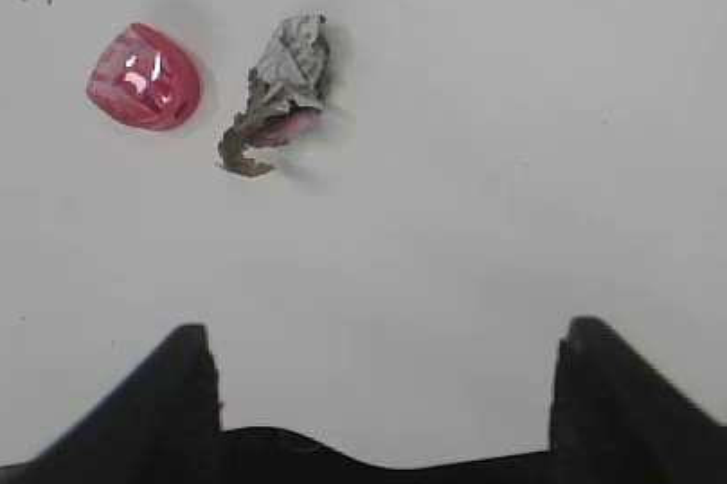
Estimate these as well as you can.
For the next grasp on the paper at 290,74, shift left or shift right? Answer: left
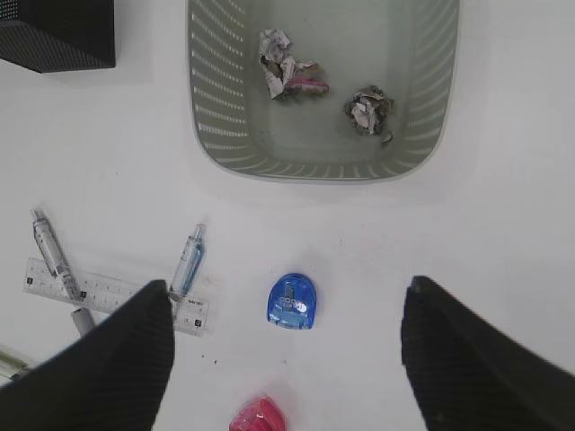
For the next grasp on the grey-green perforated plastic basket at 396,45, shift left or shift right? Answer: right
